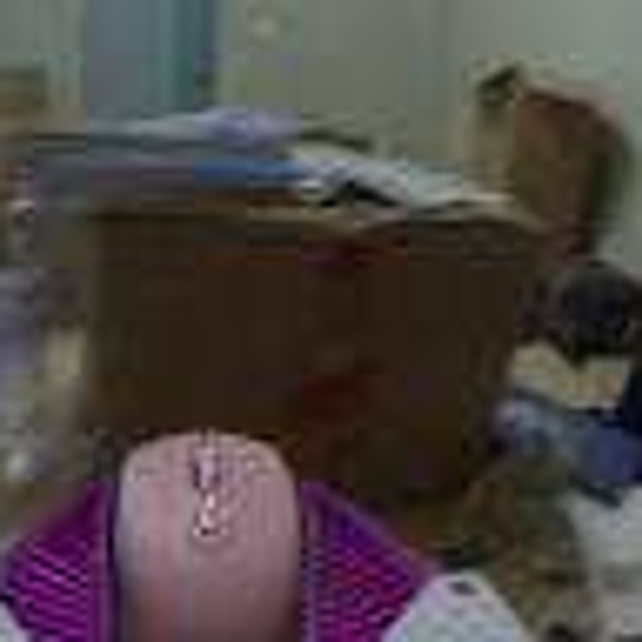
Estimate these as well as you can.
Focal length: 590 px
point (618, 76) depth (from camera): 2.03 metres
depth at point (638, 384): 1.32 metres
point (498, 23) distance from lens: 3.00 metres
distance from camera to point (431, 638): 0.09 metres
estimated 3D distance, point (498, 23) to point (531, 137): 1.42 metres
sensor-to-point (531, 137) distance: 2.05 metres
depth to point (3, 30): 3.03 metres
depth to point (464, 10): 3.41 metres
